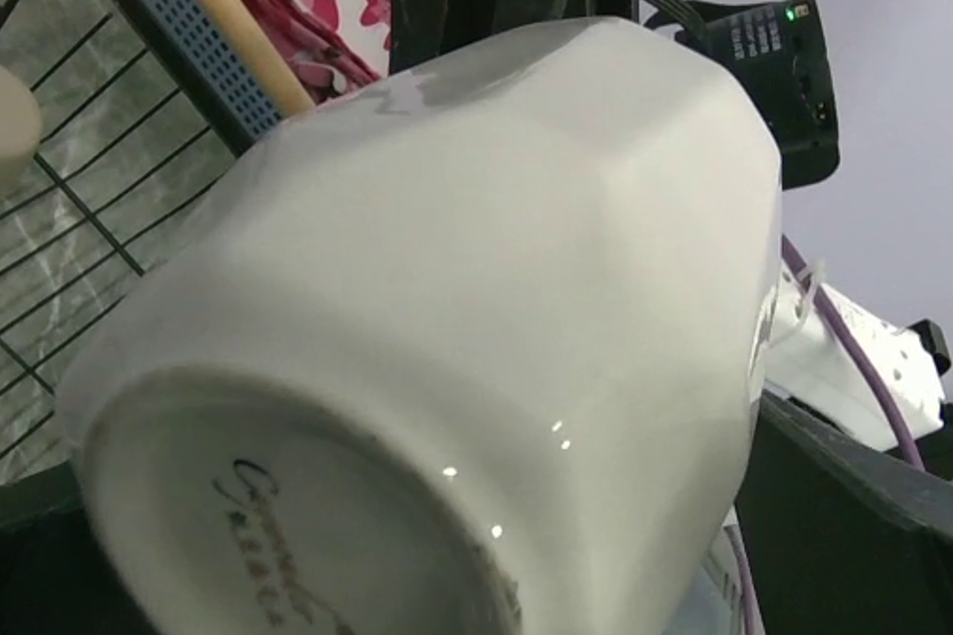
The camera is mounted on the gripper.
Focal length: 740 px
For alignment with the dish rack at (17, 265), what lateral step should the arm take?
32.0 centimetres left
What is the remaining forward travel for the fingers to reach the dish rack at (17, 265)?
22.0 centimetres
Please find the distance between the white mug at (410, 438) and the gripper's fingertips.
8.8 centimetres
